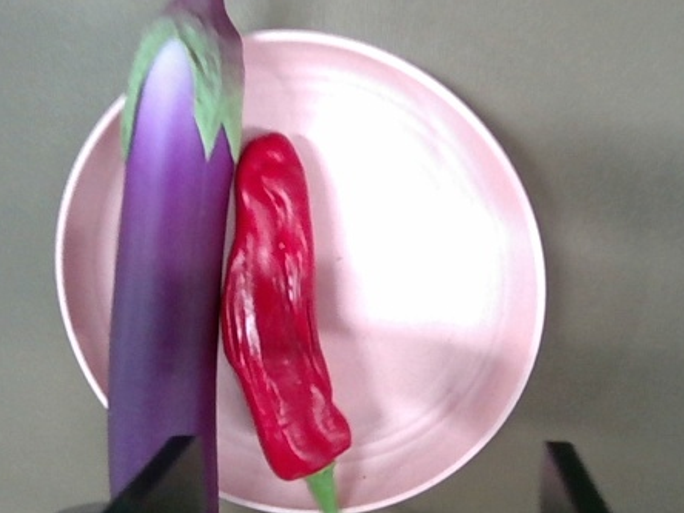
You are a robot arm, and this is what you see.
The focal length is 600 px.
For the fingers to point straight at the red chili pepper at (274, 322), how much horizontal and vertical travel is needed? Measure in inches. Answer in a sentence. Move the gripper 1.6 in left and 1.2 in up.
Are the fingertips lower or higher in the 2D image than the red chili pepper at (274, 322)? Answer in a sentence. The fingertips are lower in the 2D image.
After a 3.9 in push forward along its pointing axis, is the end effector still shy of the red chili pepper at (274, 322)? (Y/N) N
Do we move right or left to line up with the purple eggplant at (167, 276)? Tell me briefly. Left, that's it.
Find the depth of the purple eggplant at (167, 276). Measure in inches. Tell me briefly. About 8.0 in.
